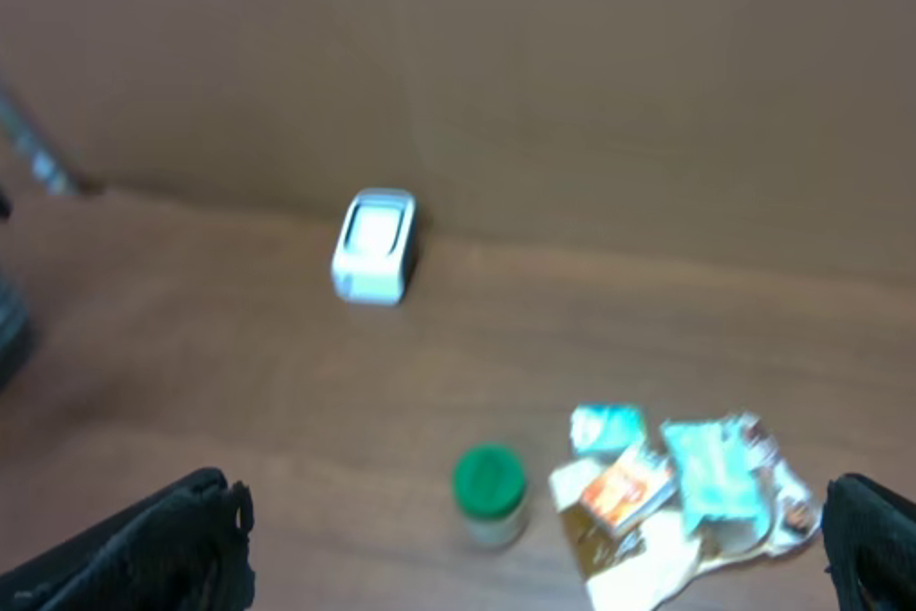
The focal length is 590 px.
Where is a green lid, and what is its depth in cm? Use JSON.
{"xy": [486, 476], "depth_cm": 52.5}
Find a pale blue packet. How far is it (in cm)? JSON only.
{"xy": [607, 425], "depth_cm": 61.7}
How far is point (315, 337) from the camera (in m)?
0.753
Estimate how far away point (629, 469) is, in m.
0.555
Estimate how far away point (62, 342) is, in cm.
76.6
